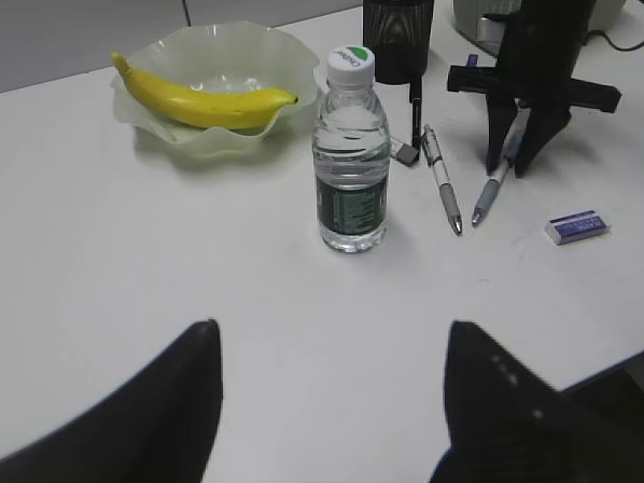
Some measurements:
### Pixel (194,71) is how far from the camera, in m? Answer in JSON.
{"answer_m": 0.613}

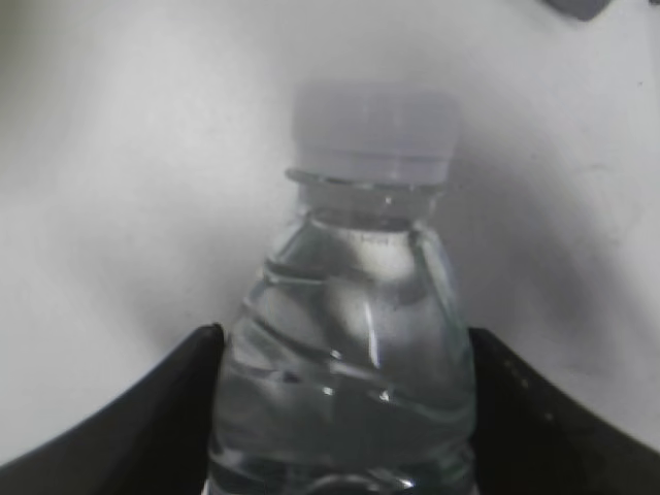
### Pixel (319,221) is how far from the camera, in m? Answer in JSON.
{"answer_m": 0.129}

